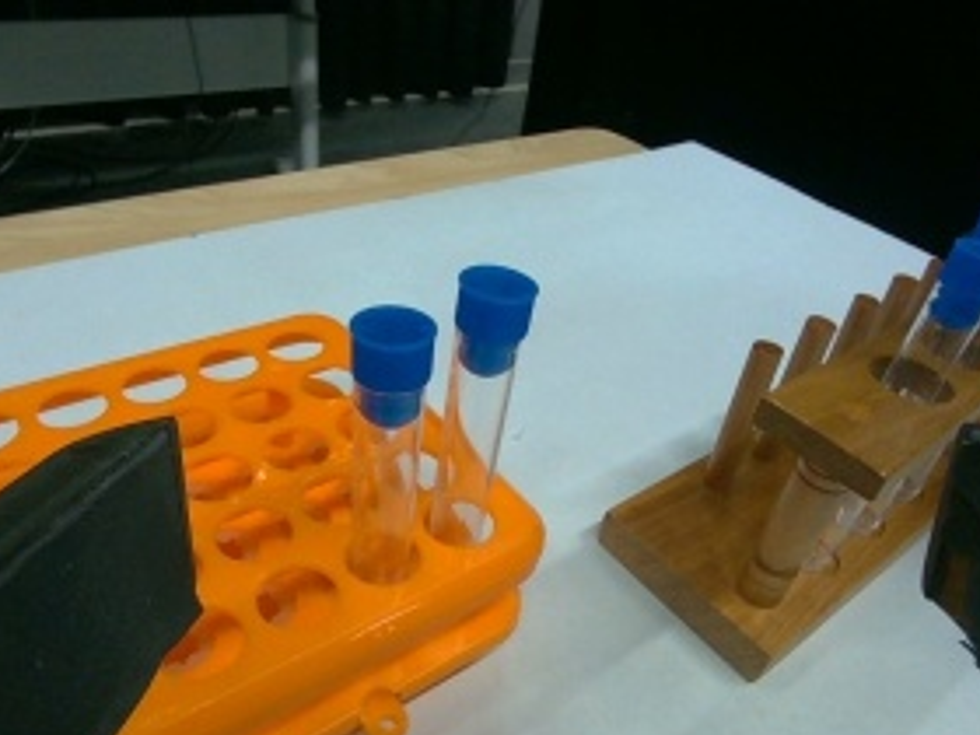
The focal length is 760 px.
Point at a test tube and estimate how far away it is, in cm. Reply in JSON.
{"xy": [495, 295], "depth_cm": 15.2}
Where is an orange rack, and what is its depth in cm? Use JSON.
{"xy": [299, 666], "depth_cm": 16.0}
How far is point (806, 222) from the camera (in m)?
0.511
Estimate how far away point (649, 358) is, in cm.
35.5
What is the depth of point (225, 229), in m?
0.438
